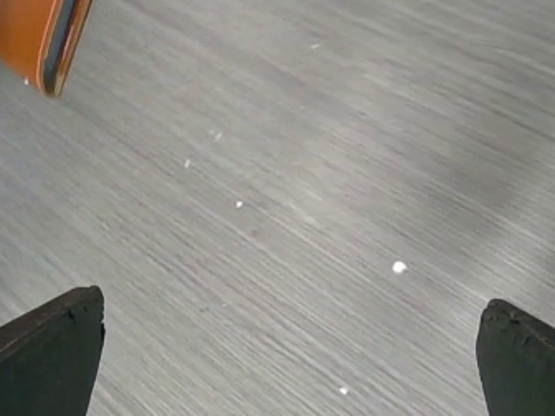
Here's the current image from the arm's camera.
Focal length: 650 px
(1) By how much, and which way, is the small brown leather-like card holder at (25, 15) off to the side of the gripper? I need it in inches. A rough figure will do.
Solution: 5 inches to the left.
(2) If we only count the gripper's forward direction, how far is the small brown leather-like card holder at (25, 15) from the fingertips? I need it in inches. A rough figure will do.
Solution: 8 inches.
